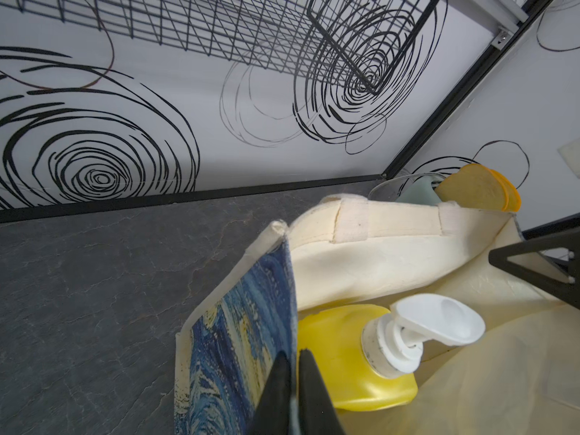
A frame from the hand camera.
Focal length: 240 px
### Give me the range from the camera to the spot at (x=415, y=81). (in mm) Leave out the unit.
543

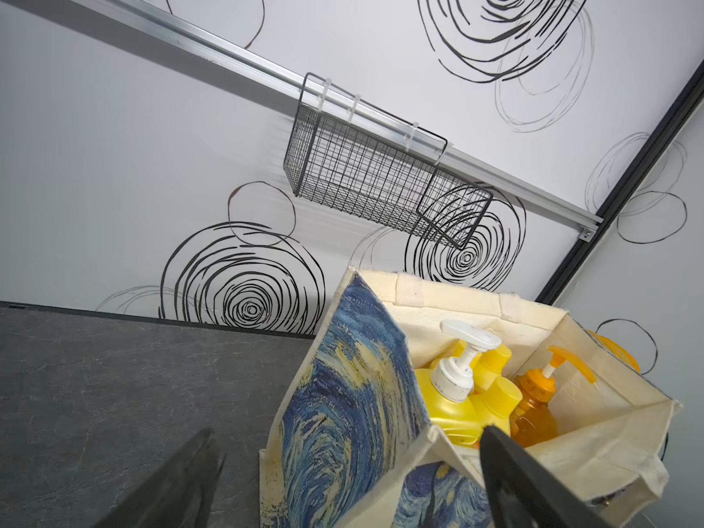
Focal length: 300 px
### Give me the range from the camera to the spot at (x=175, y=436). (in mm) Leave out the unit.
370

